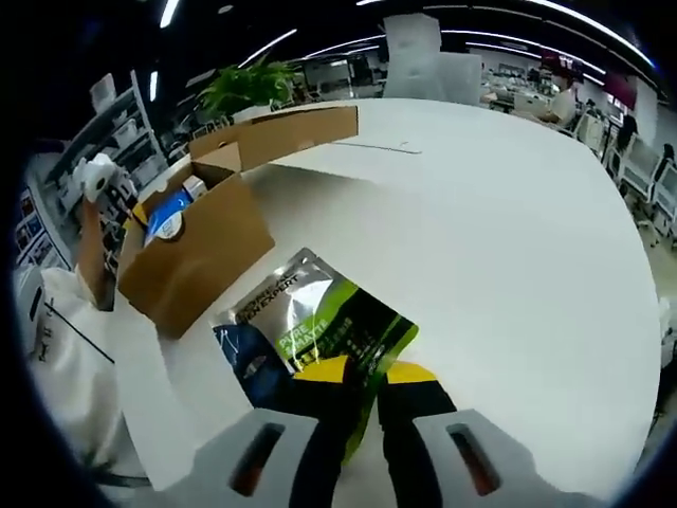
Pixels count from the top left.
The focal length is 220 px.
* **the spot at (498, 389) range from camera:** 120 millimeters
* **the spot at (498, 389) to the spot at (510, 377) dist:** 15 millimeters
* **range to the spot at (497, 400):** 114 millimeters
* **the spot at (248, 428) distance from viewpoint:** 48 millimeters
